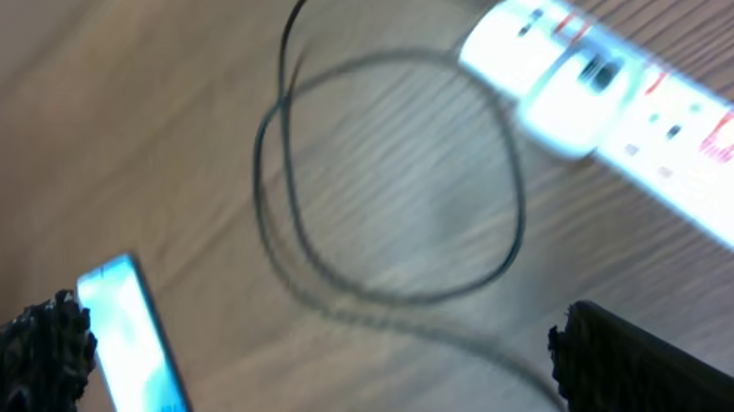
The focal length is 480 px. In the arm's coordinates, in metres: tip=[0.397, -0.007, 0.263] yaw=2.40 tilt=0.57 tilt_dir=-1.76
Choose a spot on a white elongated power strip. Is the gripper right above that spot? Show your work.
White elongated power strip: at (611, 105)
Where the gripper would land: (452, 212)
Offset right in the image ≈ 0.094 m
Offset up in the image ≈ 0.068 m
Image right, in the arm's axes = (cos(yaw), sin(yaw)) = (cos(2.40), sin(2.40)) = (-0.737, 0.675)
Image up, in the arm's axes = (-sin(yaw), cos(yaw)) = (-0.675, -0.737)
Move = offset right × image right + offset up × image up = 0.094 × (-0.737, 0.675) + 0.068 × (-0.675, -0.737) = (-0.115, 0.013) m
New position = tip + move = (0.397, -0.007) + (-0.115, 0.013) = (0.282, 0.006) m
Distance to move = √((-0.115)² + 0.013²) = 0.116 m
Lined up (within 0.02 m)? 0.116 ≥ 0.02, so no
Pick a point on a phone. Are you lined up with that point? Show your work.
Phone: at (137, 363)
Where the gripper would land: (452, 212)
Offset right in the image ≈ -0.277 m
Offset up in the image ≈ -0.146 m
Image right, in the arm's axes = (cos(yaw), sin(yaw)) = (cos(2.40), sin(2.40)) = (-0.737, 0.675)
Image up, in the arm's axes = (-sin(yaw), cos(yaw)) = (-0.675, -0.737)
Move = offset right × image right + offset up × image up = -0.277 × (-0.737, 0.675) + (-0.146) × (-0.675, -0.737) = (0.303, -0.079) m
New position = tip + move = (0.397, -0.007) + (0.303, -0.079) = (0.700, -0.086) m
Distance to move = √(0.303² + (-0.079)²) = 0.313 m
Lined up (within 0.02 m)? 0.313 ≥ 0.02, so no
